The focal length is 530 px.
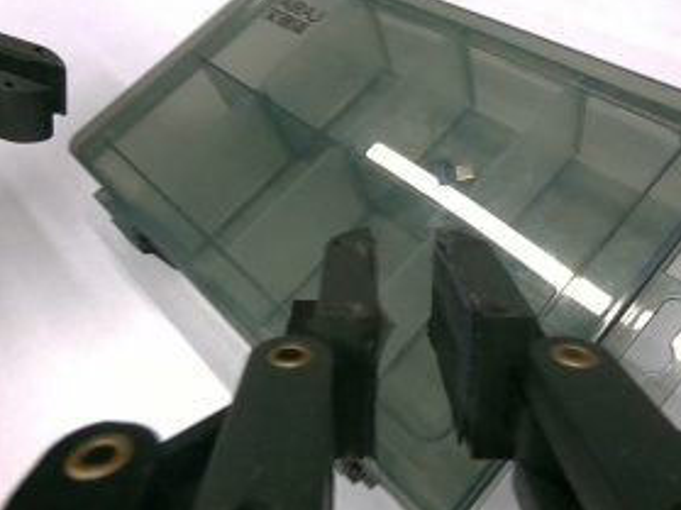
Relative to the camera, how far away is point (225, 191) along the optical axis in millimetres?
215

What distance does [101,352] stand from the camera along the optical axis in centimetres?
21.9

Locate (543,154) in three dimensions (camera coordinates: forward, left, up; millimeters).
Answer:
(173, -67, 33)

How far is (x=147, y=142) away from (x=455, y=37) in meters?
0.123

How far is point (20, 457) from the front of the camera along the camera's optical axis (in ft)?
0.680

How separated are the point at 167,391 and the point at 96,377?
3.5 centimetres

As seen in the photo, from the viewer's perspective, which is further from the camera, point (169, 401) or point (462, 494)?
point (169, 401)

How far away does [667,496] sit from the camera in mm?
46

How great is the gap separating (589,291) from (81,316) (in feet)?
0.660

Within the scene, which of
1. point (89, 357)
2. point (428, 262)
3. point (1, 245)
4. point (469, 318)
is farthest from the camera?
point (1, 245)

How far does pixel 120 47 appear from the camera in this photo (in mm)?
321

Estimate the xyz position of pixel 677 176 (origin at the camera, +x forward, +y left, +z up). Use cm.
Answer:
(13.7, -9.0, 2.1)

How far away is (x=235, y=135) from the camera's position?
0.205m

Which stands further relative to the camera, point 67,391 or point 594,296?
point 67,391

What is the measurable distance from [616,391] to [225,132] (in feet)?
0.560

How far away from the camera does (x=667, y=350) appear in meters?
0.126

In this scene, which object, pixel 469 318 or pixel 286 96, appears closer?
pixel 469 318

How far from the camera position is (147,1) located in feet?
1.107

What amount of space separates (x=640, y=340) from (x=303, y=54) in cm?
15.6

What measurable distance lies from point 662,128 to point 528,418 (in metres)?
0.124

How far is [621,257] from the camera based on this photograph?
12.9 centimetres

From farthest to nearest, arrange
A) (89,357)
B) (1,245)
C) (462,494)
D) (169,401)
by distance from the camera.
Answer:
(1,245) → (89,357) → (169,401) → (462,494)

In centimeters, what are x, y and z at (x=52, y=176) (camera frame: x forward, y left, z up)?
(28.2, 15.1, 4.1)
